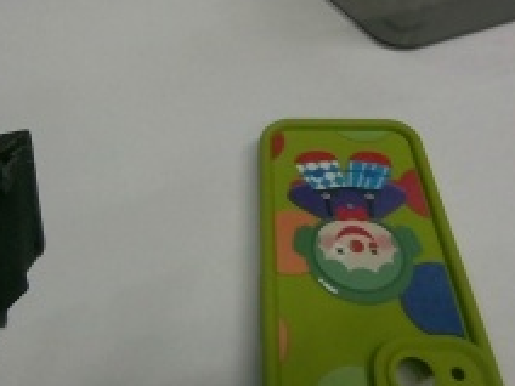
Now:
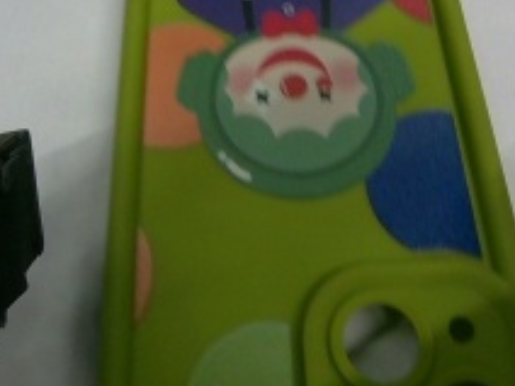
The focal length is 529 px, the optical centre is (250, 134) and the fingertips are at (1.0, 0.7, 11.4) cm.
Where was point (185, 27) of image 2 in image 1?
[294, 212]
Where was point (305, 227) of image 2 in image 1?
[368, 318]
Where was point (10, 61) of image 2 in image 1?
[187, 226]
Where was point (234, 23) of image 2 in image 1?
[321, 211]
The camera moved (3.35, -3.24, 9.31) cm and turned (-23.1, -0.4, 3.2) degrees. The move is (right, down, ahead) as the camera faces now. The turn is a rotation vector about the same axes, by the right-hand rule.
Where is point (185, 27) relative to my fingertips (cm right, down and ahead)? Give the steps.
In image 1: (294, 212)
Lens distortion: small
With the camera's turn undone = (294, 212) rotated by (23.1, 0.4, -3.2) degrees = (297, -8)
Disparity in x = 297 − 185 = 112 px
Pixels from centre = 297 − 250 = 47 px
Depth = (focal length × move right − pixels from centre × move ahead) / disparity = (529 × 3.35 − 47 × 9.31) / 112 = (1772.15 − 437.57) / 112 = 1334.58 / 112 = 11.9 cm
Right of the camera = (x − centre x) × depth / focal length = (185 − 250) × 11.9 / 529 = -1.5 cm
Down from the camera = (y − centre y) × depth / focal length = (27 − 134) × 11.9 / 529 = -2.4 cm
From the fingertips = (right, down, depth) − fingertips = (-1.5, -2.4, 11.9) − (1.0, 0.7, 11.4) = (-2.5, -3.1, 0.5) cm
Between the fingers? no
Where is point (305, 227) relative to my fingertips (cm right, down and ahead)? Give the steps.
In image 1: (368, 318)
Lens distortion: small
With the camera's turn undone = (368, 318) rotated by (23.1, 0.4, -3.2) degrees = (370, 91)
Disparity in y = 91 − 227 = -136 px
Pixels from centre = 91 − 134 = -43 px
Depth = (focal length × move down − pixels from centre × move ahead) / disparity = (529 × (-3.24) − (-43) × 9.31) / (-136) = (-1713.96 − (-400.33)) / (-136) = -1313.63 / (-136) = 9.7 cm
Right of the camera = (x − centre x) × depth / focal length = (305 − 250) × 9.7 / 529 = 1.0 cm
Down from the camera = (y − centre y) × depth / focal length = (227 − 134) × 9.7 / 529 = 1.7 cm
From the fingertips = (right, down, depth) − fingertips = (1.0, 1.7, 9.7) − (1.0, 0.7, 11.4) = (0.0, 1.0, -1.7) cm
Between the fingers? yes
